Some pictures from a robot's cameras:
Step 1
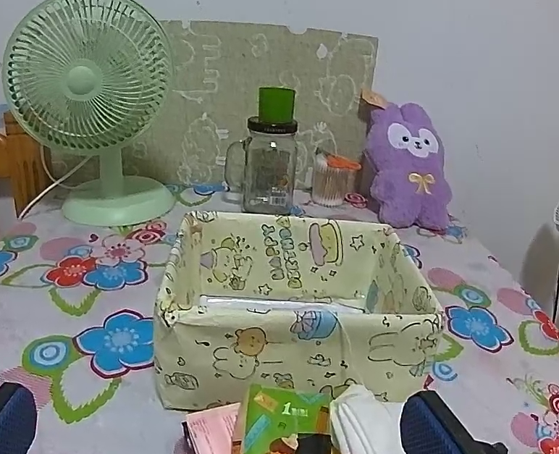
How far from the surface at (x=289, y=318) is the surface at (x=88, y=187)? 49 cm
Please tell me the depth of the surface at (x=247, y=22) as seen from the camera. 66 cm
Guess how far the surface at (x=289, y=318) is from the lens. 27 cm
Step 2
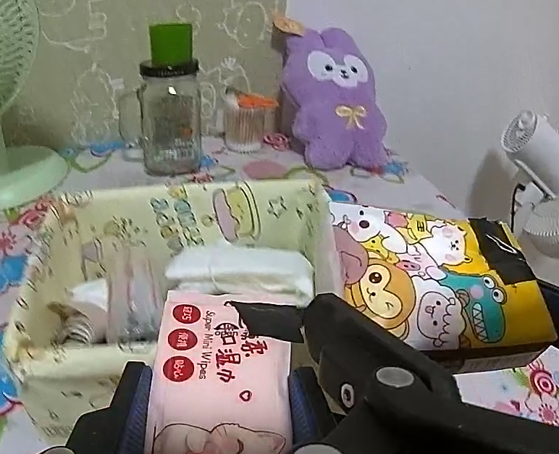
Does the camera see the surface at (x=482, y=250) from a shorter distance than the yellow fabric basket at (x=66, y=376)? yes
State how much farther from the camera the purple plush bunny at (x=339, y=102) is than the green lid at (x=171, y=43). 10 cm
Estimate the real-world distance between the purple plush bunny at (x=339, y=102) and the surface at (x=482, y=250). 47 cm
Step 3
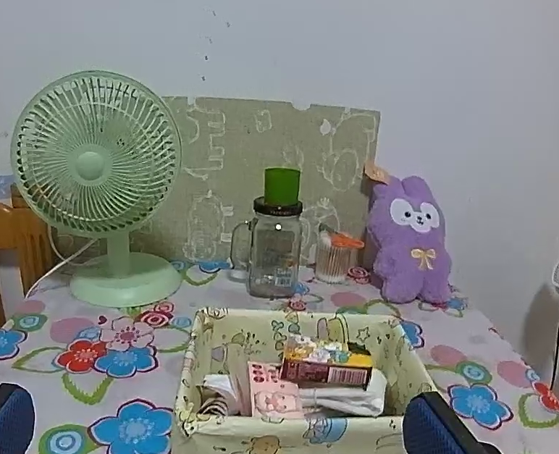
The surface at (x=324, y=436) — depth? 27 cm
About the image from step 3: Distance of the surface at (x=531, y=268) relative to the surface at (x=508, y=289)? 7 cm
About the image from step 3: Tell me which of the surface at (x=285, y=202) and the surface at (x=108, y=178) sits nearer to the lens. the surface at (x=108, y=178)
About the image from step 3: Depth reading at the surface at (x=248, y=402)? 32 cm
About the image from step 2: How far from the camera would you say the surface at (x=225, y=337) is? 13 cm
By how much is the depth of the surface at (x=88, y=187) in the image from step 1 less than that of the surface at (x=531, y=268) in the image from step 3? 22 cm
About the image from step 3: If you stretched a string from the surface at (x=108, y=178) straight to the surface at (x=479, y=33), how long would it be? 69 cm
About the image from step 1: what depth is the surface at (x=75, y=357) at 34 cm
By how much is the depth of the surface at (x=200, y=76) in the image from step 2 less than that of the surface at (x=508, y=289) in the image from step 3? 25 cm
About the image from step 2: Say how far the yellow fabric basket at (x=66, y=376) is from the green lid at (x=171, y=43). 41 cm
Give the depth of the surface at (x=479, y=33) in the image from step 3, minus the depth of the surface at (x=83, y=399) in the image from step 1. 41 cm
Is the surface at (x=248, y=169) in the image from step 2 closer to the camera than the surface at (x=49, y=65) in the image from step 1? no
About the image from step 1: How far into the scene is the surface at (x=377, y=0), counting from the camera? 67 cm
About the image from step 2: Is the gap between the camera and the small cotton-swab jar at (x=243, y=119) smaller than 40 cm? no
